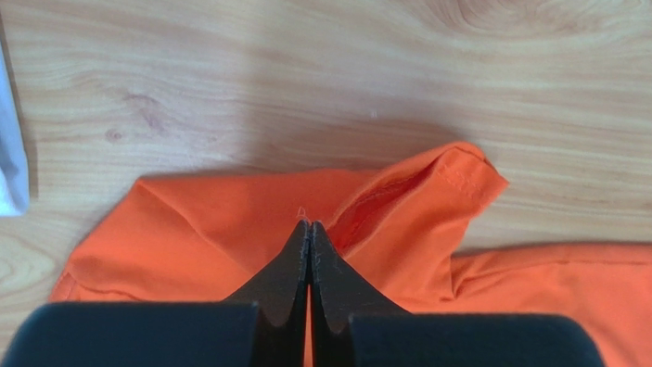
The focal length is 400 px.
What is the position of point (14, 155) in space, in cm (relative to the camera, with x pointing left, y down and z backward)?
(14.3, -1.3, -17.7)

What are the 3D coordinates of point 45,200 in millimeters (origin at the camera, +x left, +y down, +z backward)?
(140, 9, -193)

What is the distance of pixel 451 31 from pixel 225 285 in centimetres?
18.0

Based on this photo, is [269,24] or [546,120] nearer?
[269,24]

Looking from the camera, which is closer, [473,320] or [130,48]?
[473,320]

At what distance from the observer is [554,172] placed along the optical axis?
0.243m

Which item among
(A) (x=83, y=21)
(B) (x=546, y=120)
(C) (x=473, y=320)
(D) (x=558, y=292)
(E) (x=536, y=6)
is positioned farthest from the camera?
(D) (x=558, y=292)

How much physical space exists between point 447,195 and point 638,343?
22.0cm

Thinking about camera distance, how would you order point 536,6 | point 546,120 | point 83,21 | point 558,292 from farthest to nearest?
1. point 558,292
2. point 546,120
3. point 536,6
4. point 83,21

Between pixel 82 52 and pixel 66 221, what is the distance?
0.085m

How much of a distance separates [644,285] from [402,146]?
21.7cm

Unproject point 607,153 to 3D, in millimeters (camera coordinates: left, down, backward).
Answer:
(-170, -18, -245)

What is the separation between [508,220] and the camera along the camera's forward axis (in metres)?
0.248

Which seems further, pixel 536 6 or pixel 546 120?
pixel 546 120

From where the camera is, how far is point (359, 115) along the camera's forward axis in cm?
20.9

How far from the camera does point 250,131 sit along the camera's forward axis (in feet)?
0.659

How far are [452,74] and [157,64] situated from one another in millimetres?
147

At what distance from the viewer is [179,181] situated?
200mm

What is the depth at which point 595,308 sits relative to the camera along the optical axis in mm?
286

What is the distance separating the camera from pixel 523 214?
0.816 feet

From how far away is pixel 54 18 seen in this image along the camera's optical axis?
168 millimetres

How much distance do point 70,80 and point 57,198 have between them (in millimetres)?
60

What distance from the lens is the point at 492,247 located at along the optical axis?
254mm
